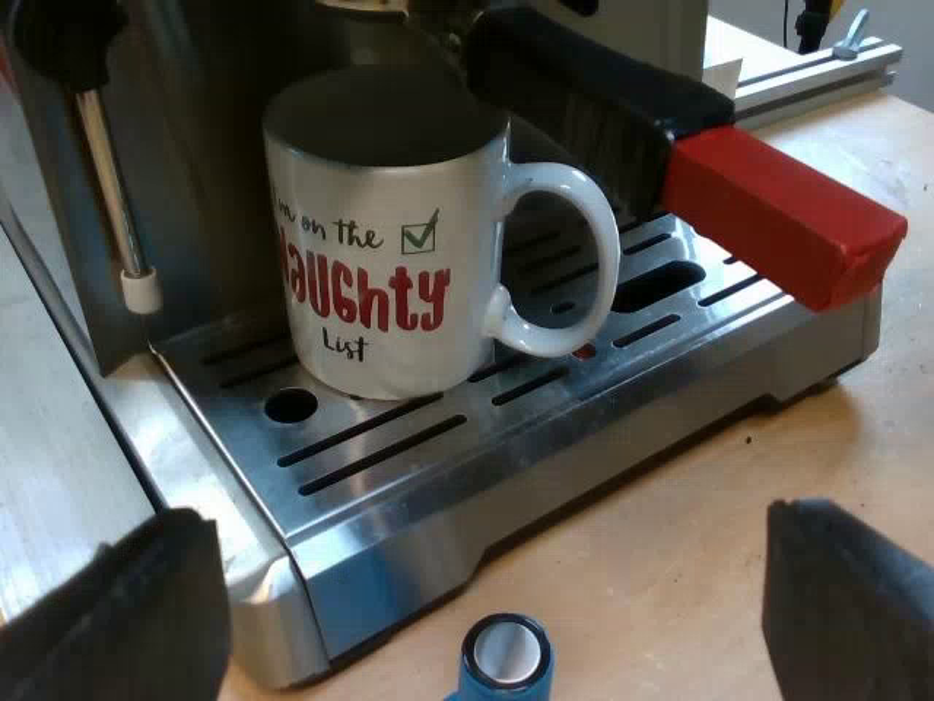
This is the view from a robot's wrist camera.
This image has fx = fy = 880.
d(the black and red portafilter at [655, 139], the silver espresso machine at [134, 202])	193 millimeters.
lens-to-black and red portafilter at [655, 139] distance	186 millimeters.
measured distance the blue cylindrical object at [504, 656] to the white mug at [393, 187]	138 millimeters.
